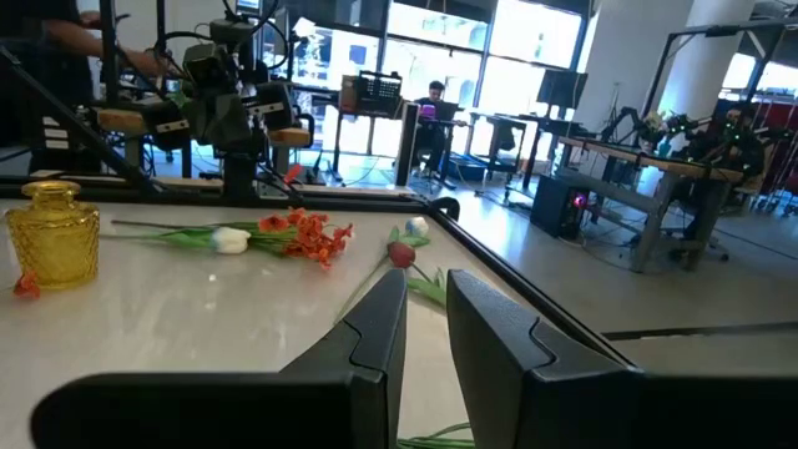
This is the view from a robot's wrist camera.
How far must you still advance to be level with the maroon tulip at pixel x=400, y=251? A rough figure will do.
405 mm in the pointing direction.
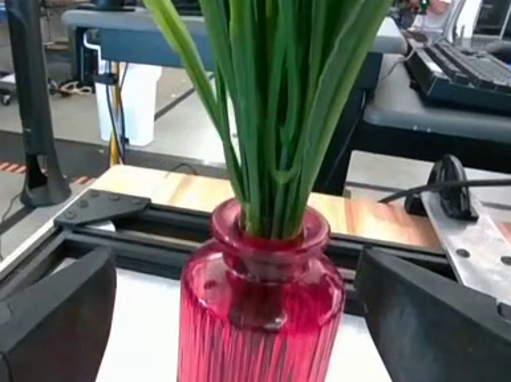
How far must you still advance to be level with the red vase at pixel x=263, y=285? A rough figure will do.
6 mm in the pointing direction.
